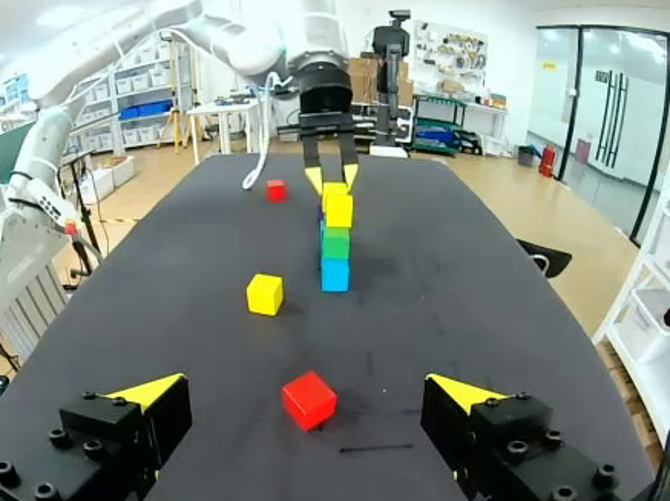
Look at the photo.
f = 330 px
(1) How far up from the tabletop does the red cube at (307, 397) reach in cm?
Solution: 3.1
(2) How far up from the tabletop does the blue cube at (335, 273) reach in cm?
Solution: 3.3
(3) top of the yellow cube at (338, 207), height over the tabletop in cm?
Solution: 9.2
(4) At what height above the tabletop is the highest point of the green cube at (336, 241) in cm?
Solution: 6.1
